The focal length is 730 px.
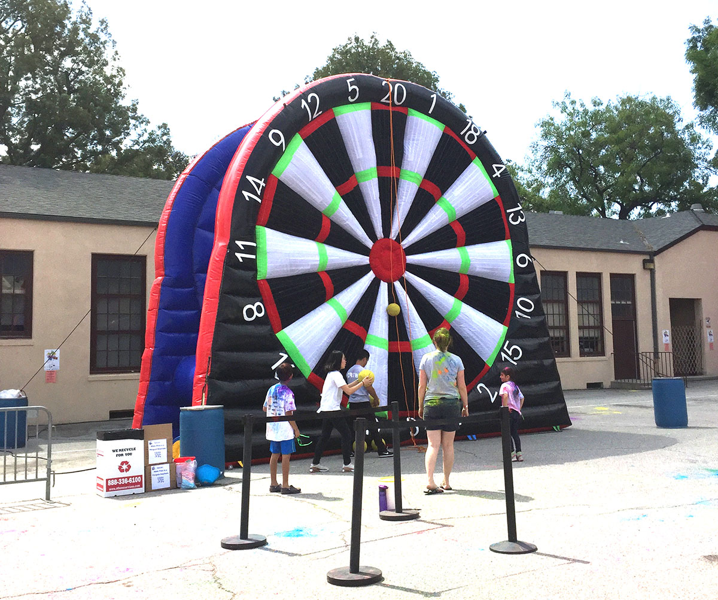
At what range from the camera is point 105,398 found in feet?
51.2

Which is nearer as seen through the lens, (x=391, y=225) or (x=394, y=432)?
(x=394, y=432)

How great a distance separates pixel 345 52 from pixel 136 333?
70.5ft

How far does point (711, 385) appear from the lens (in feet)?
72.5

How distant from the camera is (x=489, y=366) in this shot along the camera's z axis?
1173 cm

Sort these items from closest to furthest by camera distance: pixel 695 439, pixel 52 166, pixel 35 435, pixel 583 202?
1. pixel 695 439
2. pixel 35 435
3. pixel 52 166
4. pixel 583 202

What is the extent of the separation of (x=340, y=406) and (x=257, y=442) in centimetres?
121

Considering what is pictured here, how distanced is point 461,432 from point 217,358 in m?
4.20

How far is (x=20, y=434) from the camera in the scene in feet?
39.8

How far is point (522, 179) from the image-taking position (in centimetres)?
4381

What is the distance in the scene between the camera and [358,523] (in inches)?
185

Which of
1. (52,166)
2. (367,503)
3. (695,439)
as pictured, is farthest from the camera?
(52,166)

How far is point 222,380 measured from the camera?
9281mm

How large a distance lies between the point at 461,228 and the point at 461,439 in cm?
344

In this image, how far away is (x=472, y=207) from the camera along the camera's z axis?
1219 cm

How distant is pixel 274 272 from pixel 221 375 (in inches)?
64.1

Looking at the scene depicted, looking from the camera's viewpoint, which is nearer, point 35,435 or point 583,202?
point 35,435

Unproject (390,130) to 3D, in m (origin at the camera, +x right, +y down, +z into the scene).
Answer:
(0.50, -2.69, 11.51)

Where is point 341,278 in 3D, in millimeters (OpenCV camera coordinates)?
(-254, -316, 10797)

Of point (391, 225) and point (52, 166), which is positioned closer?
point (391, 225)

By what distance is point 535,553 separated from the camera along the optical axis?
5066mm

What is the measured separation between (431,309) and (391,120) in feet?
10.1

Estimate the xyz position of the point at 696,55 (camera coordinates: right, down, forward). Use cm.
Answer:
(1529, -1104, 3288)
